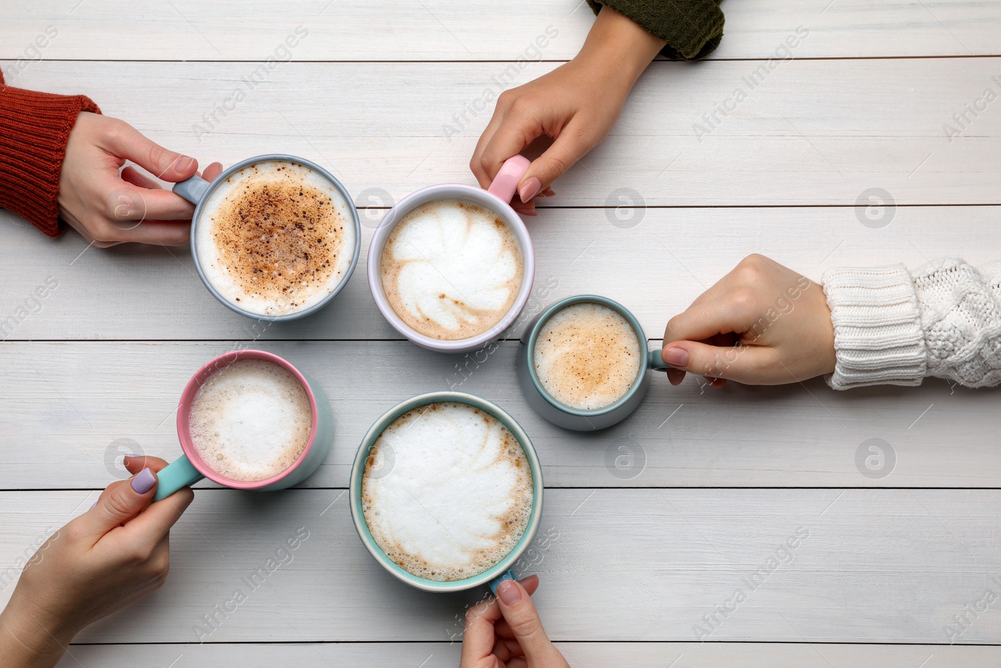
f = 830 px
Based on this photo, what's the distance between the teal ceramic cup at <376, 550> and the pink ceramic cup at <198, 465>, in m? Roughly 0.123 meters in a straight line.
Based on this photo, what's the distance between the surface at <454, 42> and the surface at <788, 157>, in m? Roughly 0.266 meters in a straight line.
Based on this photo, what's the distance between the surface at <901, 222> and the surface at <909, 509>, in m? Roughly 0.212 meters in a straight line.
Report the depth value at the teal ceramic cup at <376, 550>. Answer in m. I'd estimate 0.517 meters.
